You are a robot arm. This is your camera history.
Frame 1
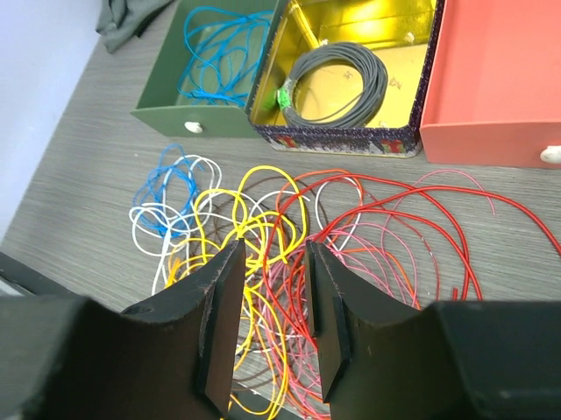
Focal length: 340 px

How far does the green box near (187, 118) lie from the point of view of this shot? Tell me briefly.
It's roughly 41.4cm from the lens.
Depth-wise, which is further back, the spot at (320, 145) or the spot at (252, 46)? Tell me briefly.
The farther one is the spot at (252, 46).
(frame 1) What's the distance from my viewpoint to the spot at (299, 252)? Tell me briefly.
About 33.6cm from the camera.
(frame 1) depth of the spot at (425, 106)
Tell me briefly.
The spot at (425, 106) sits about 27.0cm away.
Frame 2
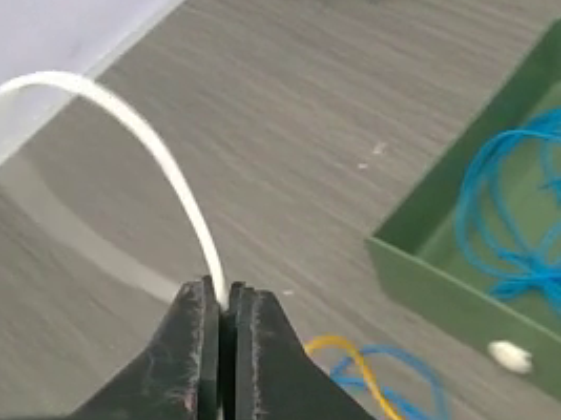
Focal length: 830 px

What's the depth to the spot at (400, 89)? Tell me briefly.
It's roughly 57.6cm from the lens.
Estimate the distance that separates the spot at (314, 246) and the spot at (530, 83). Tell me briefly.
My estimate is 16.6cm.
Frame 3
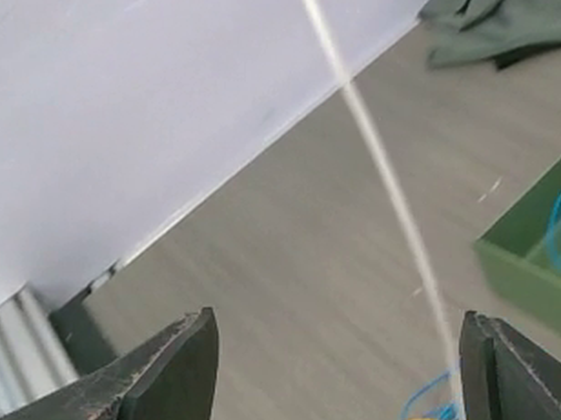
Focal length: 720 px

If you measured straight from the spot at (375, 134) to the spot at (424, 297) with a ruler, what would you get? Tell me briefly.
I'd say 21.0cm.
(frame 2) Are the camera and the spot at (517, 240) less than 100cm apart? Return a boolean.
True
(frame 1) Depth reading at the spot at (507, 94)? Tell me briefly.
Approximately 30.1cm.
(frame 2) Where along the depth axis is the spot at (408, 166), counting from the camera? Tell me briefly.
About 53.7cm from the camera.
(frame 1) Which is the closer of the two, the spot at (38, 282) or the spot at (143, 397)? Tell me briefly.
The spot at (143, 397) is in front.
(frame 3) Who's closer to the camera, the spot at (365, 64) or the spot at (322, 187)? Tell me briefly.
It's the spot at (322, 187).
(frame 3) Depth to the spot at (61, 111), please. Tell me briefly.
It's about 70.4cm away.
